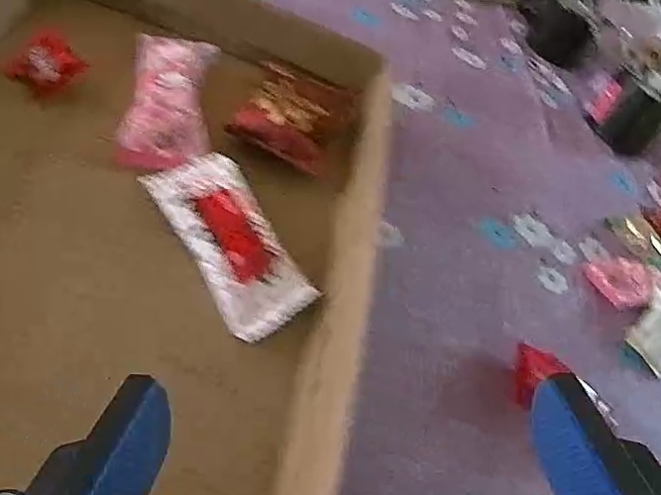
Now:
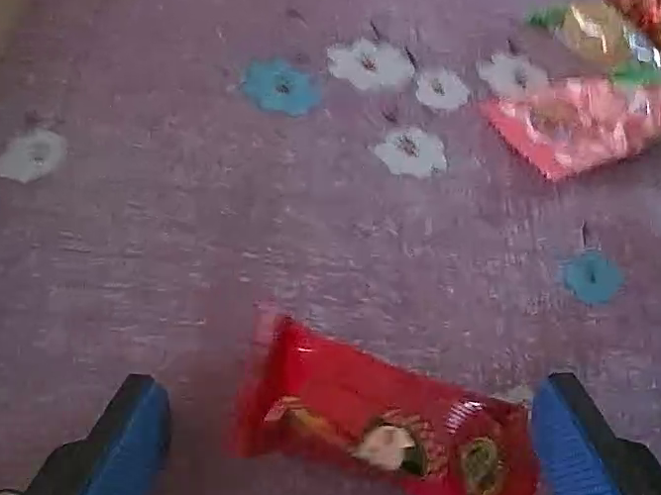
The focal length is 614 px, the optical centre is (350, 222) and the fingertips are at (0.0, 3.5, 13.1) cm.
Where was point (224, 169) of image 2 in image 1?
[479, 269]
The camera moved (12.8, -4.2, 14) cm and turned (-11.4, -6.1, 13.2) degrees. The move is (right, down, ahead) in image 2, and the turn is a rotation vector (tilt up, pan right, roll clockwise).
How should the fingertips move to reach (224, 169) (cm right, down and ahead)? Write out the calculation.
In image 1: (479, 269)
Lens distortion: small
Without the rotation = (479, 269) rotated by (11.4, 6.1, -13.2) degrees = (544, 107)
Shift in x = 544 − 224 = 320 px
Pixels from centre = 544 − 350 = 194 px
Depth = (focal length × move right − pixels from centre × move ahead) / shift = (614 × 12.8 − 194 × 14) / 320 = (7859.2 − 2716) / 320 = 5143.2 / 320 = 16.1 cm
Right of the camera = (x − centre x) × depth / focal length = (224 − 350) × 16.1 / 614 = -3.3 cm
Down from the camera = (y − centre y) × depth / focal length = (169 − 222) × 16.1 / 614 = -1.4 cm
Offset = (right, down, depth) − fingertips = (-3.3, -1.4, 16.1) − (0.0, 3.5, 13.1) = (-3.3, -4.9, 3.0) cm
Is that point where the fingertips would close? no
